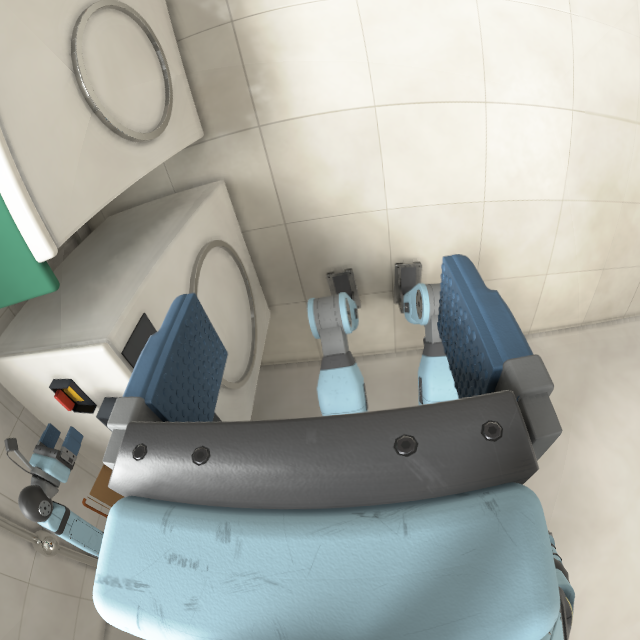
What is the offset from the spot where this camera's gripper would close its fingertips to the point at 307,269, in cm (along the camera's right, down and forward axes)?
(-5.7, -22.3, 133.9)

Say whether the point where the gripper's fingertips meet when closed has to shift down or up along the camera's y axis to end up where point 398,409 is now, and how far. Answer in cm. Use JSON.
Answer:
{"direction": "down", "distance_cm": 2.2}

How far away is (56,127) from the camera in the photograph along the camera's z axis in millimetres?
398

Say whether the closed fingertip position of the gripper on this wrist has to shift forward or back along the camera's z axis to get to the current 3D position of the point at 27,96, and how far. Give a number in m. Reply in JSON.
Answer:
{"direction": "forward", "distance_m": 0.180}

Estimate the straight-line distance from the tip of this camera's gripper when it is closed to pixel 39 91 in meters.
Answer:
0.678

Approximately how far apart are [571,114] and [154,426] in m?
1.578

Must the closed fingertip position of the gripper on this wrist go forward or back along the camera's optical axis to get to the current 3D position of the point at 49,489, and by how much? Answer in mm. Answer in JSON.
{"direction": "forward", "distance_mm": 298}

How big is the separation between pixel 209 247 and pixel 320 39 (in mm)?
803

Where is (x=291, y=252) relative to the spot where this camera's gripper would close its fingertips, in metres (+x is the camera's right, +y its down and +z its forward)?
(-0.124, -0.289, 1.280)

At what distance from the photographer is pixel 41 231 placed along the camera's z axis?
1.295 feet

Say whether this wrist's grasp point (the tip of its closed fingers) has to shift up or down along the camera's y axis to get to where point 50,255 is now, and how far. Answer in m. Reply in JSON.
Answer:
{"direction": "up", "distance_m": 0.106}

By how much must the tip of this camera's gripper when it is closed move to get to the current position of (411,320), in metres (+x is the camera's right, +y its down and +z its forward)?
(0.329, 0.006, 1.030)

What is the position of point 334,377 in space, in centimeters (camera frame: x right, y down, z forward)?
(4.2, 16.8, 95.2)

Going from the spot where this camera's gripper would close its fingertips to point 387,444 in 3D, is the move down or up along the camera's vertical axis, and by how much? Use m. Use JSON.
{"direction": "down", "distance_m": 0.028}

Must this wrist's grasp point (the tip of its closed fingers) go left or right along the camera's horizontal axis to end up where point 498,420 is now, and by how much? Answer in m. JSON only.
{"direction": "right", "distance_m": 0.035}

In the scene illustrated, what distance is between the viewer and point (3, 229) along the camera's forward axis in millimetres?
375

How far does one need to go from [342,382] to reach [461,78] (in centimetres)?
112.3

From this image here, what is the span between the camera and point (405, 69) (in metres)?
0.877

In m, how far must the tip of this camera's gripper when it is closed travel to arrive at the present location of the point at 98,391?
0.718

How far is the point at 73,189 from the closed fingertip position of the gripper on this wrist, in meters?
0.622
